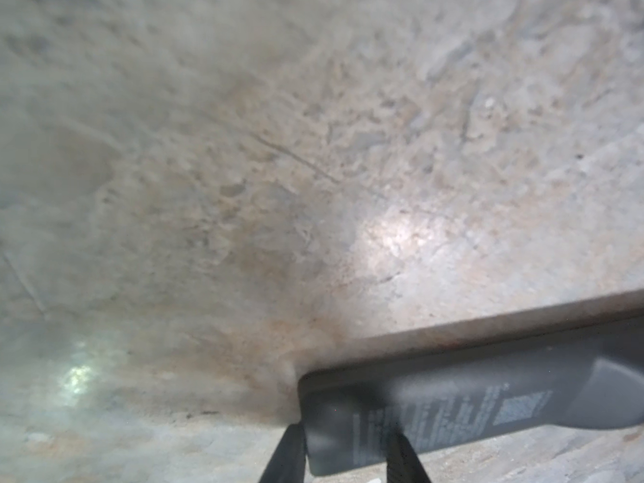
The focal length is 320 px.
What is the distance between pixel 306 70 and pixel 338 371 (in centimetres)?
6.5

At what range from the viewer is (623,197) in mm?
72

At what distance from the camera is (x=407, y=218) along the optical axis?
0.07m

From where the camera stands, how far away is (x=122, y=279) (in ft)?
0.21

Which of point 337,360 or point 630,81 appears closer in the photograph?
point 630,81

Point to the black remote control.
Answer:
(491, 399)

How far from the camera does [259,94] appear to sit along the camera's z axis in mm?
51

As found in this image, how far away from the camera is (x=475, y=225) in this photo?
2.75 inches

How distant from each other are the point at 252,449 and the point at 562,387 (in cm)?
9.5

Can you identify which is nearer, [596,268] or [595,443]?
[596,268]

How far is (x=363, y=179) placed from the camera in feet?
0.20

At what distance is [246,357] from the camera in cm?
8.0

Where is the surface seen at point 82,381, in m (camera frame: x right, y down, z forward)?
(-0.055, 0.030, 0.076)

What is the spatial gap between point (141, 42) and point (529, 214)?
0.255 ft

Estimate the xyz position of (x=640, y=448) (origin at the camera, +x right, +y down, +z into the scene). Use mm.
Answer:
(173, 105, 162)

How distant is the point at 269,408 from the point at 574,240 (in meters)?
0.09

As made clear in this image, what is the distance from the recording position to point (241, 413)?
0.299 ft

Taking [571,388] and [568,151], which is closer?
[568,151]
